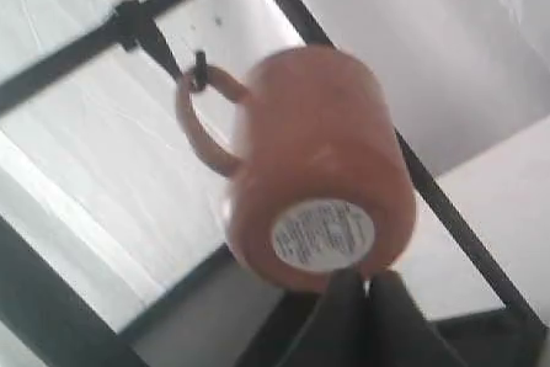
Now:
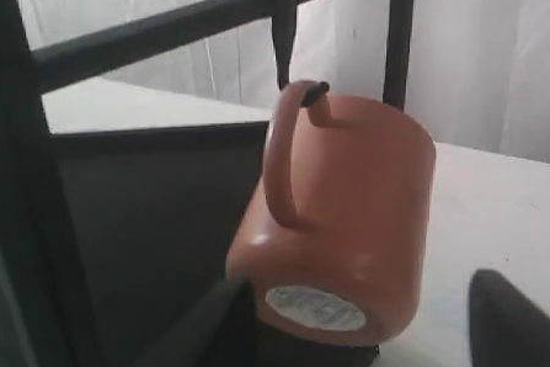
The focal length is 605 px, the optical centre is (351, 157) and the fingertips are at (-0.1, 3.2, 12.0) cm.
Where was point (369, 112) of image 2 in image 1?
[271, 63]
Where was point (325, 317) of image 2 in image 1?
[343, 243]
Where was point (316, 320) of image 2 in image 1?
[344, 255]
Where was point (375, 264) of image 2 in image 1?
[338, 151]
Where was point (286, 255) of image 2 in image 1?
[253, 193]
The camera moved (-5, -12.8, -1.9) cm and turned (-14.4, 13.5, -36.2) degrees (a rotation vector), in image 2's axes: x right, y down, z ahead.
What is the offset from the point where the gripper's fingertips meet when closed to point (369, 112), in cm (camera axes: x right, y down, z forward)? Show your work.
Same point in image 1: (271, 63)
Lens distortion: small
With the camera's turn undone = (271, 63) rotated by (14.4, -13.5, 36.2) degrees = (249, -183)
Parallax in y = -183 - 112 = -295 px
Pixels from centre = -183 - 157 = -340 px
Depth = (focal length * move down - pixels from centre * move ahead) / parallax = (605 * (-12.8) - (-340) * (-1.9)) / (-295) = (-7744 - 646) / (-295) = -8390 / (-295) = 28.4 cm
Right of the camera = (x - centre x) * depth / focal length = (369 - 351) * 28.4 / 605 = 0.8 cm
Down from the camera = (y - centre y) * depth / focal length = (112 - 157) * 28.4 / 605 = -2.1 cm
From the fingertips = (right, down, depth) - fingertips = (0.8, -2.1, 28.4) - (-0.1, 3.2, 12.0) = (0.9, -5.3, 16.4) cm
Between the fingers? no
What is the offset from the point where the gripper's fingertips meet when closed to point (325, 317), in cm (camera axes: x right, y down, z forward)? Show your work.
Same point in image 1: (343, 243)
Lens distortion: small
With the camera's turn undone = (343, 243) rotated by (14.4, -13.5, 36.2) degrees = (202, 32)
Parallax in y = 32 - 317 = -285 px
Pixels from centre = 32 - 157 = -125 px
Depth = (focal length * move down - pixels from centre * move ahead) / parallax = (605 * (-12.8) - (-125) * (-1.9)) / (-285) = (-7744 - 237.5) / (-285) = -7981.5 / (-285) = 28.0 cm
Right of the camera = (x - centre x) * depth / focal length = (325 - 351) * 28.0 / 605 = -1.2 cm
Down from the camera = (y - centre y) * depth / focal length = (317 - 157) * 28.0 / 605 = 7.4 cm
From the fingertips = (right, down, depth) - fingertips = (-1.2, 7.4, 28.0) - (-0.1, 3.2, 12.0) = (-1.1, 4.2, 16.0) cm
Between the fingers? no
